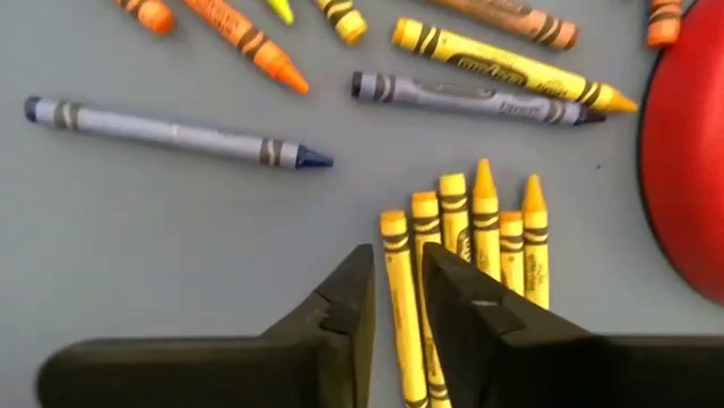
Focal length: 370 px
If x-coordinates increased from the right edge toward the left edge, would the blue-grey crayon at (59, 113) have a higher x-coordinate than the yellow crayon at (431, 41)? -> Yes
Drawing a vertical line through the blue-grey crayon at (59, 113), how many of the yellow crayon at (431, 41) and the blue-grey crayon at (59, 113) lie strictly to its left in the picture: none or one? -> None
